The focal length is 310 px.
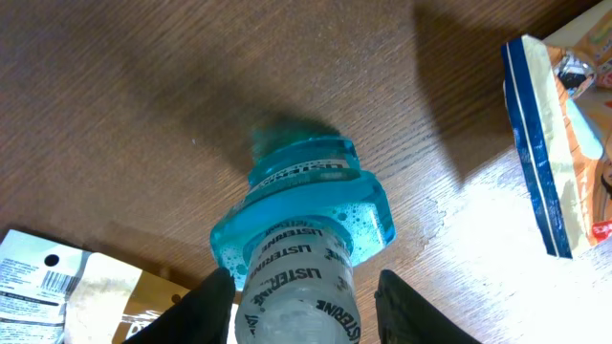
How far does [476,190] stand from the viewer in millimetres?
246

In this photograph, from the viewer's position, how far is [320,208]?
0.362 ft

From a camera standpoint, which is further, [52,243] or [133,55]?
[52,243]

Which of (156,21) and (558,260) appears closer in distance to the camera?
(156,21)

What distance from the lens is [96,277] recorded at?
24.4 centimetres

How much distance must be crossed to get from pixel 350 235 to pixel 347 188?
17 millimetres

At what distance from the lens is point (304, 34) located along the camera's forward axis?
218mm

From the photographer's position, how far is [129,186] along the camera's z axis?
24.9 centimetres

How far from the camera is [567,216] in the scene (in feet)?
0.590

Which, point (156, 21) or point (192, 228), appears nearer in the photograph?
point (156, 21)

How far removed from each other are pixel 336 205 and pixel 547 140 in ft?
0.462

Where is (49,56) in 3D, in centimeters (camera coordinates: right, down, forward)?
(-18.5, -8.3, 22.4)

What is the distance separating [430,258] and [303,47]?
0.655 feet

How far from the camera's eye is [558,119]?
16.5 centimetres

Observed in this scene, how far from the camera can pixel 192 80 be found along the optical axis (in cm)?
22.7

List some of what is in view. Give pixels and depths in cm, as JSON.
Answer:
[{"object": "mouthwash bottle", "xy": [301, 220], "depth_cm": 10.7}]

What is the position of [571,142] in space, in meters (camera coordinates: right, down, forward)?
(0.146, -0.015, 0.167)

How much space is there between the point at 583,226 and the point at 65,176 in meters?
0.362
